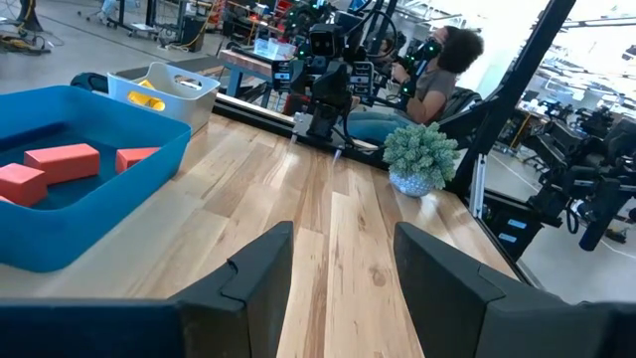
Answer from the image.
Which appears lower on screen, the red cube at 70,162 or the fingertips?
The fingertips.

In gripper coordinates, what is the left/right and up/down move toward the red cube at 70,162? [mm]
288 mm to the left and 45 mm down.

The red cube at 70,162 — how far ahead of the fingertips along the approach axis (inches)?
9.5 in.

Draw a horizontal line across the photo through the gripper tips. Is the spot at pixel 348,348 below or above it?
Below.

